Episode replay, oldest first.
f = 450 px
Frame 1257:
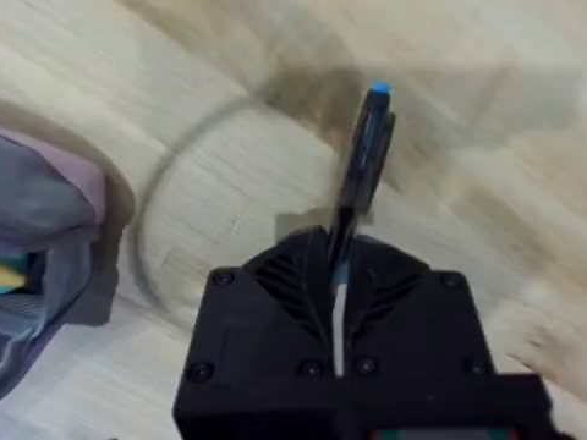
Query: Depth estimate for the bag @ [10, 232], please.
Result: 0.168 m.
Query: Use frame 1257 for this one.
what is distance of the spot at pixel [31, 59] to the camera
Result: 0.223 m.
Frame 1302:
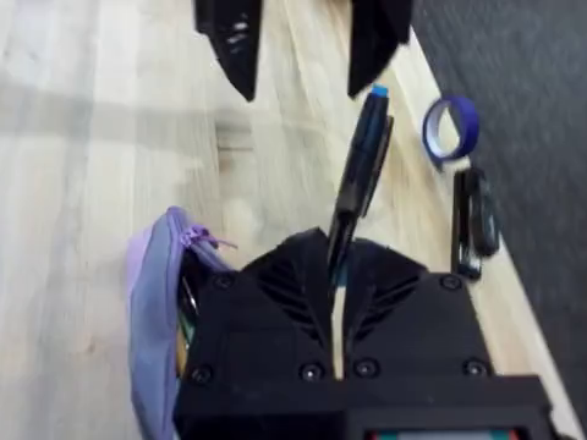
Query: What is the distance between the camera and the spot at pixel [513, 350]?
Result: 0.539 m.
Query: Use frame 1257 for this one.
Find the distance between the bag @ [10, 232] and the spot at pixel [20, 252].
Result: 0.008 m.
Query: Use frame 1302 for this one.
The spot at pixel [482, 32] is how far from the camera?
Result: 2.871 m.
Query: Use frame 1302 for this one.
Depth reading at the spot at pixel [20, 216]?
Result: 0.441 m.
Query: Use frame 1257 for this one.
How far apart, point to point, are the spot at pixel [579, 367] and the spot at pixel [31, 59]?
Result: 0.348 m.
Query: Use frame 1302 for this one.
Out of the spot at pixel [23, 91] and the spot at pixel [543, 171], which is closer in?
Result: The spot at pixel [23, 91].
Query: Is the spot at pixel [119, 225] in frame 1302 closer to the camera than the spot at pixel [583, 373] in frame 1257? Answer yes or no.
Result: No.
